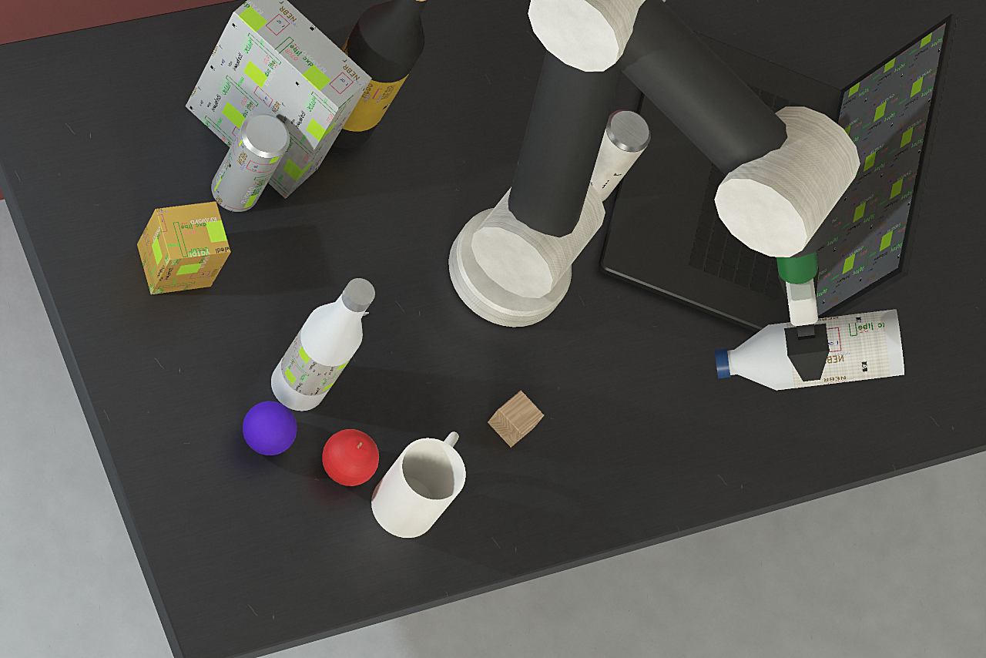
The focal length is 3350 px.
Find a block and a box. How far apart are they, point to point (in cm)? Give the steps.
Block: at (515, 418), depth ~ 358.3 cm
Box: at (279, 85), depth ~ 351.6 cm
Offset across the image ~ 43.1 cm
Depth offset = 358.3 - 351.6 = 6.7 cm
Distance = sqrt(offset across the image**2 + depth offset**2) = sqrt(43.1**2 + 6.7**2) = 43.6 cm
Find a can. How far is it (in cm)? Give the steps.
Location: (250, 162)
Edges: (229, 150), (271, 174)
Apparent size = sqrt((271 - 229)**2 + (174 - 150)**2) = 48 px
True size ~ 5.1 cm
Depth = focal length * true size / apparent size = 3350 * 5.1 / 48 = 355.9 cm
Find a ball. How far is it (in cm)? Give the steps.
Location: (269, 428)
Edges: (243, 428), (296, 428)
Apparent size = 296 - 243 = 53 px
True size ~ 5.6 cm
Depth = focal length * true size / apparent size = 3350 * 5.6 / 53 = 354.0 cm
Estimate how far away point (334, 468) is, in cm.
348.6
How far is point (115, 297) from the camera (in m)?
3.531
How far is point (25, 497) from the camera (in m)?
4.135
